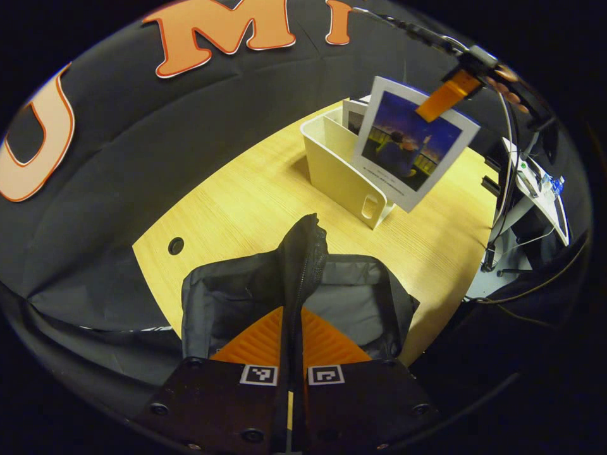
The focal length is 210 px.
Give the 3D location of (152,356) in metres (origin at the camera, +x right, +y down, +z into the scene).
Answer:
(-0.526, 0.531, 0.419)

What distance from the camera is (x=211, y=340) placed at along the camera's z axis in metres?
0.283

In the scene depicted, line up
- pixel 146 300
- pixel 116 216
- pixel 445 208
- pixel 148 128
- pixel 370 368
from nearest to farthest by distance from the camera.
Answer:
pixel 370 368, pixel 148 128, pixel 116 216, pixel 445 208, pixel 146 300

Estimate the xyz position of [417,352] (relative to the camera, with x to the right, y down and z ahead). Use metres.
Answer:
(0.262, 0.307, 0.309)

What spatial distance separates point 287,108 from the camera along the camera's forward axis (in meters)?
0.545

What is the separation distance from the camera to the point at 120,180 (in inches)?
12.23

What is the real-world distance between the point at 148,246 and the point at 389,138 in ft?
2.189

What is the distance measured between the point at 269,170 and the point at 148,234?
0.434m

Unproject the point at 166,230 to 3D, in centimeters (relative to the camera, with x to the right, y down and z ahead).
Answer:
(-39.6, 0.8, 49.1)

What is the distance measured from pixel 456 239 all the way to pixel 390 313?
0.291 metres

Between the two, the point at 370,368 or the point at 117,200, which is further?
the point at 117,200

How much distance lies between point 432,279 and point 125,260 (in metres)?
0.891

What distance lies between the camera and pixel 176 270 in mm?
433

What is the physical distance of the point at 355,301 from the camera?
352 millimetres

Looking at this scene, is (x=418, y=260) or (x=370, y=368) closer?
(x=370, y=368)

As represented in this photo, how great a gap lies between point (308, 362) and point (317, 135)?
0.459 meters

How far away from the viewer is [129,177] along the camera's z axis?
331mm

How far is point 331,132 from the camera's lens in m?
0.409

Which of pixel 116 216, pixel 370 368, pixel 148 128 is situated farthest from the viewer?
pixel 116 216

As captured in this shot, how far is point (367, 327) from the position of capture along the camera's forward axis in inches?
12.90

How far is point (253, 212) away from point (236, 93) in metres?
0.355

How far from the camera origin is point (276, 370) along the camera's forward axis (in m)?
0.064
